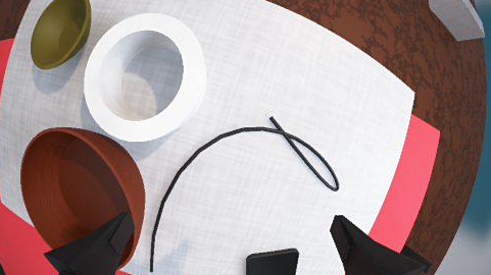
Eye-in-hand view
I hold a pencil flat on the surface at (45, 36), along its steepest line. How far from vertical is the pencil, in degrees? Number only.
31
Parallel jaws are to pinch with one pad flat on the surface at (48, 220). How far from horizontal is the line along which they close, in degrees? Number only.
8
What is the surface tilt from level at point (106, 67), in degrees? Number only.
89
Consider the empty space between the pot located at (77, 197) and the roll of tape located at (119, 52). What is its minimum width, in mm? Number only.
10
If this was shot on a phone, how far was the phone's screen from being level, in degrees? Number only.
11
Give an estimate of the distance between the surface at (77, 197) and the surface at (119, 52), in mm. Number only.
177
